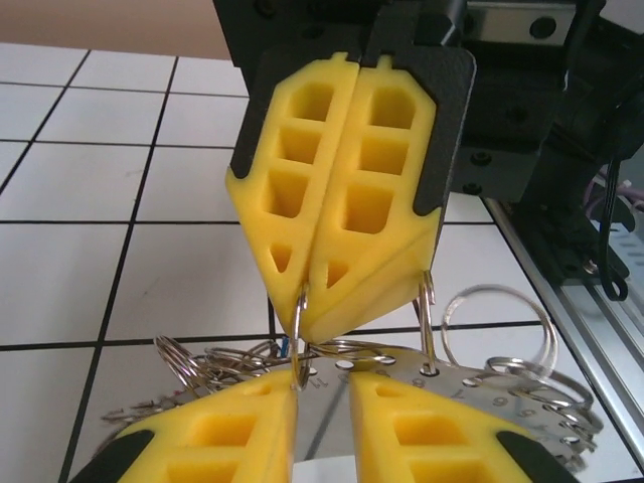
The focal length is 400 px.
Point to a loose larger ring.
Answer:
[498,312]

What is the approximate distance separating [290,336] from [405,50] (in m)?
0.070

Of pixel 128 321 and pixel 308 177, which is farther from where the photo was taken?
pixel 128 321

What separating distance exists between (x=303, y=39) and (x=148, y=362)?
0.644 ft

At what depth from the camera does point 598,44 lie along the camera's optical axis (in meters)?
0.266

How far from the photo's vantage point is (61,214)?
0.959ft

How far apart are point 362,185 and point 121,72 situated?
18.26 inches

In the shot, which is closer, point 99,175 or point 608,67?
point 608,67

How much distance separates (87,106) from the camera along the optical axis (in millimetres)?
393

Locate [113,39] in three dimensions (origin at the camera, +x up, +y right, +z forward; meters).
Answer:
(0.267, -0.271, 0.516)

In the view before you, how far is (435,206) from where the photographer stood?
82mm

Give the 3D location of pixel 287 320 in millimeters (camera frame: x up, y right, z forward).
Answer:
(-17, -7, 86)

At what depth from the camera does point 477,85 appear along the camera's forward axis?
4.60 inches

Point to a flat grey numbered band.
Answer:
(459, 384)

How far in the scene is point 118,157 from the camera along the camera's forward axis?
34.5 centimetres

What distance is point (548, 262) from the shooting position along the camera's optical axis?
1.025ft

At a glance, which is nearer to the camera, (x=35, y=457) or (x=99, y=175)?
(x=35, y=457)

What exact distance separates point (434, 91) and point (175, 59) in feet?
1.589

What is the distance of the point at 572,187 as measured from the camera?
0.329 m
